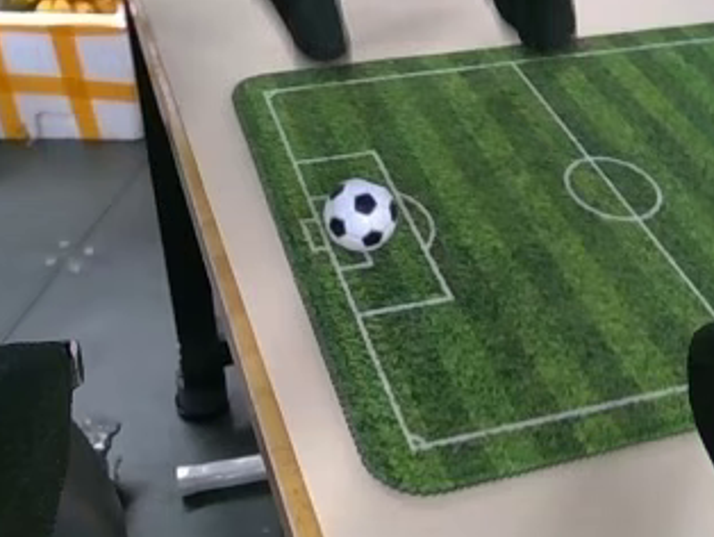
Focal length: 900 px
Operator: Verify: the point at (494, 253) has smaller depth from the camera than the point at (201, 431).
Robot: yes
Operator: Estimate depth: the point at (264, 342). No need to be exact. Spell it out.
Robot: twenty-five centimetres
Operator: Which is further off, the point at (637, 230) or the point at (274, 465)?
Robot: the point at (637, 230)
